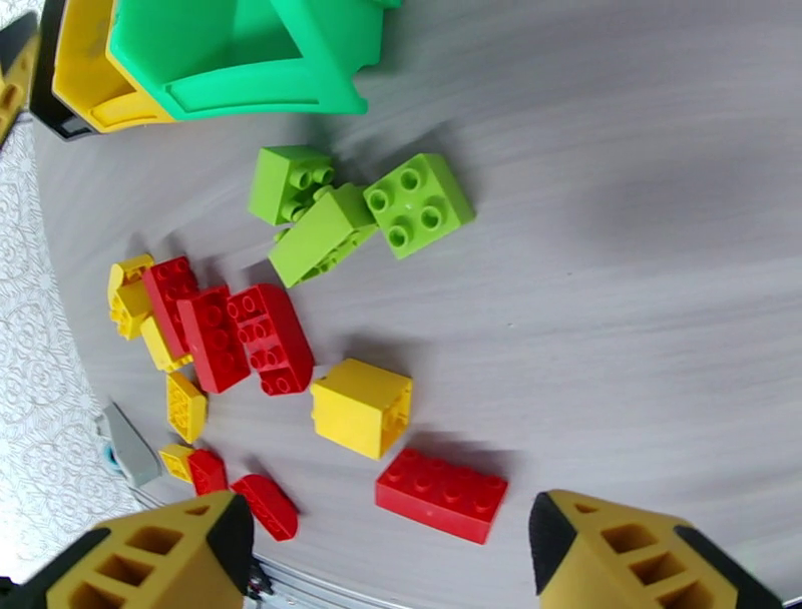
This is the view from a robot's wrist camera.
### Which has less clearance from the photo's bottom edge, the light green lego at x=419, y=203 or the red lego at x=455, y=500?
The red lego.

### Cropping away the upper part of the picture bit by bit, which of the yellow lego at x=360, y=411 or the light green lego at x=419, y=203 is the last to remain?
The yellow lego.

